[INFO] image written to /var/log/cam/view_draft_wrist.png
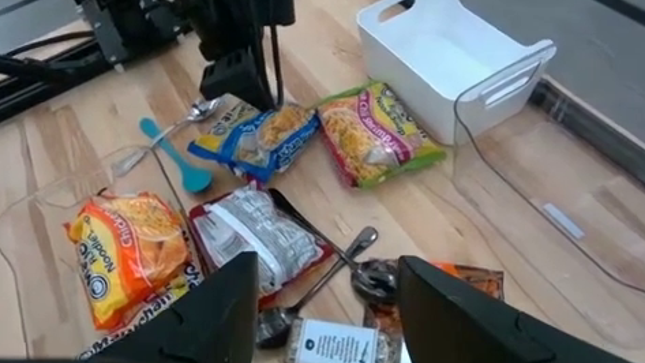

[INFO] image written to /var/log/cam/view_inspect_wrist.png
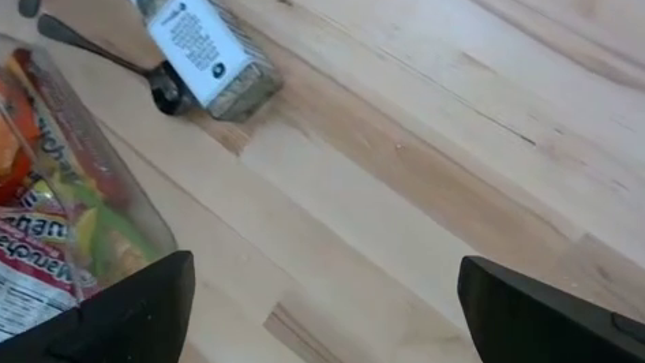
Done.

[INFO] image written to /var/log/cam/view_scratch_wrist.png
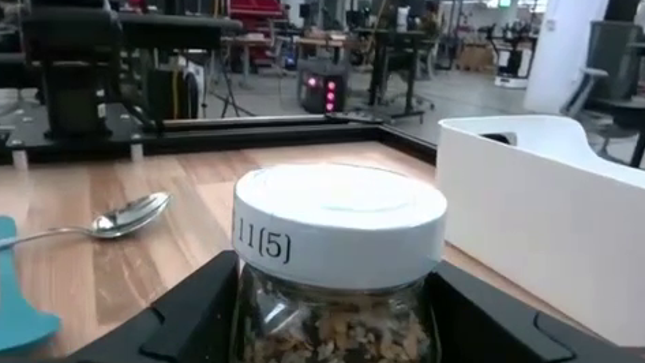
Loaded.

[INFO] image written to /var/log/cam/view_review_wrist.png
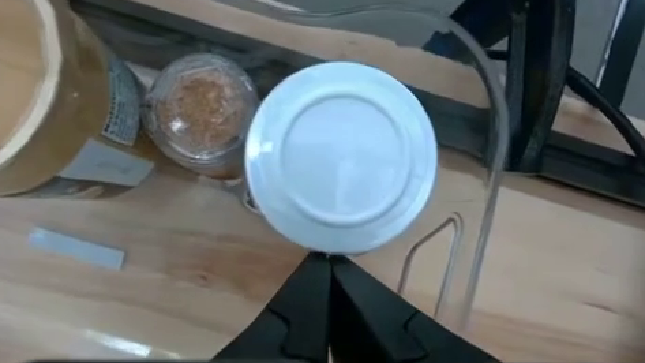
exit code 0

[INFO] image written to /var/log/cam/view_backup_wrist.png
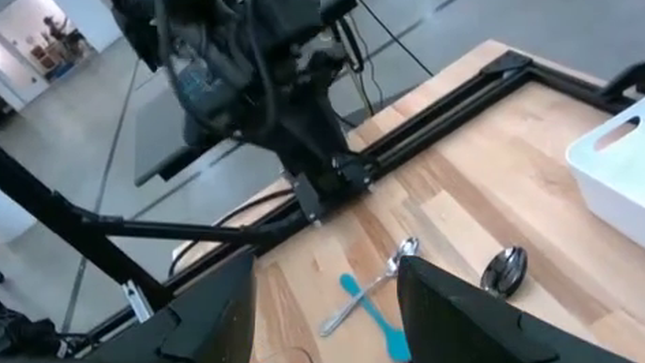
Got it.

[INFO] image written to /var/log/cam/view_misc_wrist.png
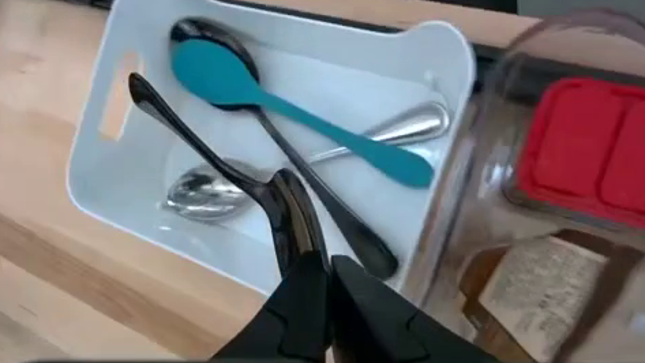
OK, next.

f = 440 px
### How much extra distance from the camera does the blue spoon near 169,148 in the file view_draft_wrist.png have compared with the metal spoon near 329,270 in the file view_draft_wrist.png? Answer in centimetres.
About 12.0 centimeters.

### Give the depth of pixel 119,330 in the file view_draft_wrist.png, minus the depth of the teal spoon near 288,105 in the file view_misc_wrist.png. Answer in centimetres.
9.0 centimeters.

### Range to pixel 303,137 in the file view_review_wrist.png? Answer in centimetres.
About 9.8 centimeters.

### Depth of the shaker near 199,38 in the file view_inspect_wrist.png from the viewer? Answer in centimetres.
About 25.9 centimeters.

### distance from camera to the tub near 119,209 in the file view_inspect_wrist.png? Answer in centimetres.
About 31.2 centimeters.

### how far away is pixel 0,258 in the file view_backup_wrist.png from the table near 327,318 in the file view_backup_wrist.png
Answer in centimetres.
About 423.9 centimeters.

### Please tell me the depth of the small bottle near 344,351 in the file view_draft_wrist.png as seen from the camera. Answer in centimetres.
About 36.2 centimeters.

